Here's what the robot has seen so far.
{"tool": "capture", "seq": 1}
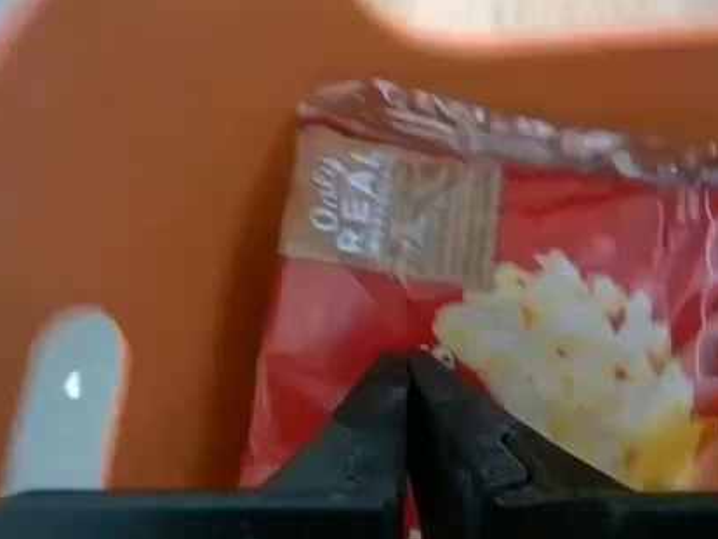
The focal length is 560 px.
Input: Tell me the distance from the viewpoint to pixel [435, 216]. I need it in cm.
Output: Approximately 12.6 cm
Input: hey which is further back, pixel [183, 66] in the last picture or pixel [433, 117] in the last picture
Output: Pixel [433, 117] in the last picture
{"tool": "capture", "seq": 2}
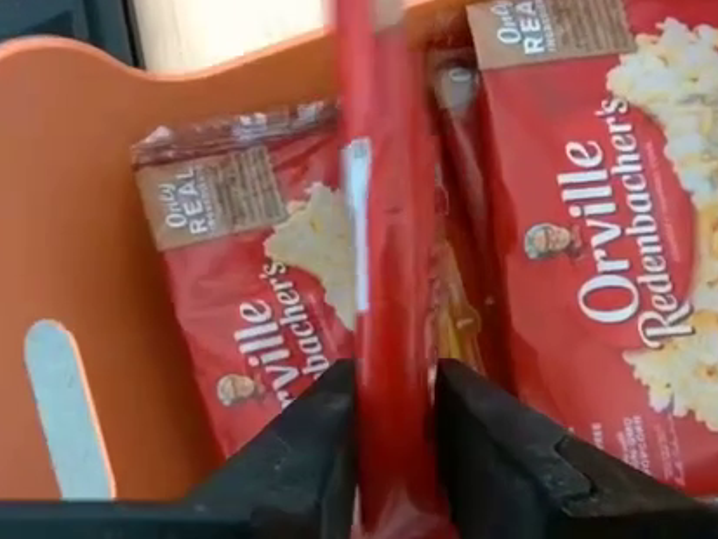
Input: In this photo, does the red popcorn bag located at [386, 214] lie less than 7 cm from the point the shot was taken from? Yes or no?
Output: No
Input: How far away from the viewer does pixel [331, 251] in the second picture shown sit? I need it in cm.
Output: Approximately 16.8 cm
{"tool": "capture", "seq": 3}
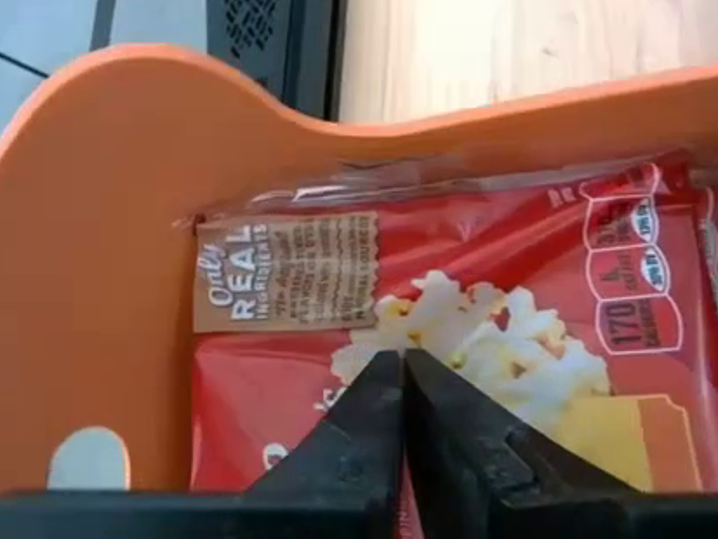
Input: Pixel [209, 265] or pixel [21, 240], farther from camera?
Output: Pixel [209, 265]
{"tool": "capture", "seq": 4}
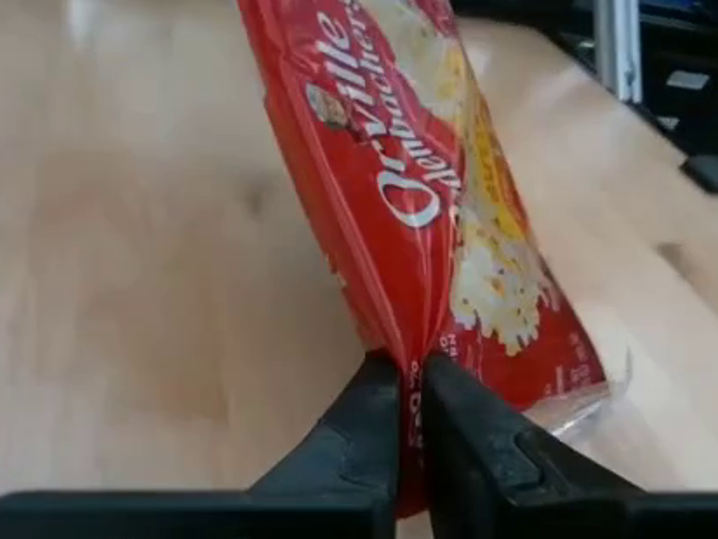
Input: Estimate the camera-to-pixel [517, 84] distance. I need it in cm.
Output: Approximately 34.8 cm
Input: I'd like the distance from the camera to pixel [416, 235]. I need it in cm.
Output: Approximately 11.4 cm
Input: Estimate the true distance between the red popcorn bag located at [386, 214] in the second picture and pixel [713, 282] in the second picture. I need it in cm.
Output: Approximately 11.3 cm
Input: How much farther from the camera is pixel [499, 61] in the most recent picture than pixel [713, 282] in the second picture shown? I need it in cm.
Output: 21.5 cm
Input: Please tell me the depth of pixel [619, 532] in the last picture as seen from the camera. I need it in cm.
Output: Approximately 3.8 cm
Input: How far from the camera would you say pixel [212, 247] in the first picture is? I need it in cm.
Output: Approximately 13.0 cm
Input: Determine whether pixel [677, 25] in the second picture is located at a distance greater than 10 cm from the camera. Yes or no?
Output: Yes
